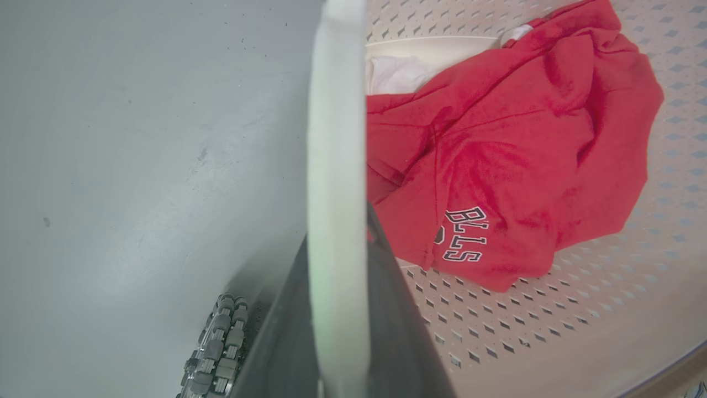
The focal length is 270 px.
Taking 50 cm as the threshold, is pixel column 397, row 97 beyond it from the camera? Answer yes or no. No
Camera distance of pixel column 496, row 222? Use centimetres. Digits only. 22.2
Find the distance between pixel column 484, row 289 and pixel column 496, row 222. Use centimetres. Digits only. 6.7
